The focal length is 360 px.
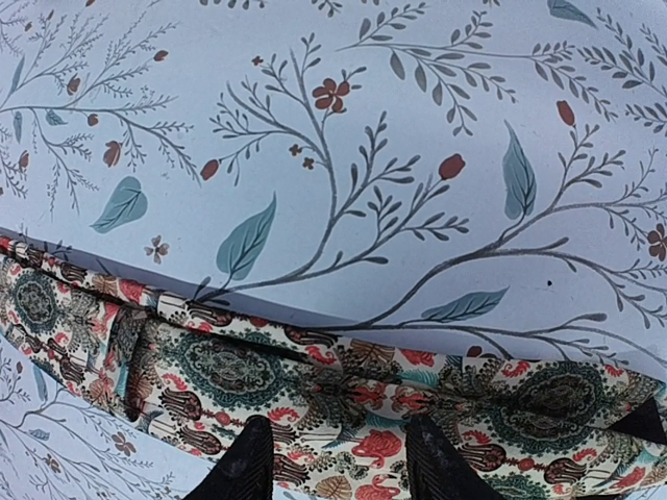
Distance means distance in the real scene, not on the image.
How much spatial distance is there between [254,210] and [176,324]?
0.051 m

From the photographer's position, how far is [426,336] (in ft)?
0.370

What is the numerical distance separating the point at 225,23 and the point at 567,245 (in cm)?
15.5

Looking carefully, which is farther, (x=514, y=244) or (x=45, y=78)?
(x=45, y=78)

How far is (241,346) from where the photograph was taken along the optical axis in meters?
0.114

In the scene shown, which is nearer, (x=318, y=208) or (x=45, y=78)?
(x=318, y=208)

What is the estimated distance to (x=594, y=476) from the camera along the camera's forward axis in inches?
3.50

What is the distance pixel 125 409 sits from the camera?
0.367 feet

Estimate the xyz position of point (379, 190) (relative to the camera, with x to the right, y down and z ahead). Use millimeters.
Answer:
(15, -19, 114)

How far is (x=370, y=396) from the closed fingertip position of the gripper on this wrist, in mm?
17

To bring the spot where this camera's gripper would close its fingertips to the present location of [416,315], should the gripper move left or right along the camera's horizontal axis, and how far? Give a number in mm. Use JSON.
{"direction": "right", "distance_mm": 25}

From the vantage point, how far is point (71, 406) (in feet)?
0.458

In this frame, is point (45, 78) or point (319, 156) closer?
point (319, 156)

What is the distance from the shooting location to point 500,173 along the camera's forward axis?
4.24 inches

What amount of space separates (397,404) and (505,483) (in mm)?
55

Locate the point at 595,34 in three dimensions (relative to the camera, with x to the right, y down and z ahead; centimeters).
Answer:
(10.5, -8.6, 9.9)

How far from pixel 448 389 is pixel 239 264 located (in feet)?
0.271

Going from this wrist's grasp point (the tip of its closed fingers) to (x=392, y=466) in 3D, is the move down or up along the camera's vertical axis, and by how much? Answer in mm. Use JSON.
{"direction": "down", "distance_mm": 25}

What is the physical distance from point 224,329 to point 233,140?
67 millimetres

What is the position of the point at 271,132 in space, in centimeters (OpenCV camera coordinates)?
(-2.2, -4.0, 11.9)

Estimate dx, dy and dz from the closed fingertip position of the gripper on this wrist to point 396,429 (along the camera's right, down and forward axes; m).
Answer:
(0.019, 0.008, 0.012)

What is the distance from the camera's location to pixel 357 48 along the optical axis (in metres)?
0.113

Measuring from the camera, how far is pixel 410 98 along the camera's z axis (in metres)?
0.111

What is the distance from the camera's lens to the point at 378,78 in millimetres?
113

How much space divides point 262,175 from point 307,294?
4.4 cm
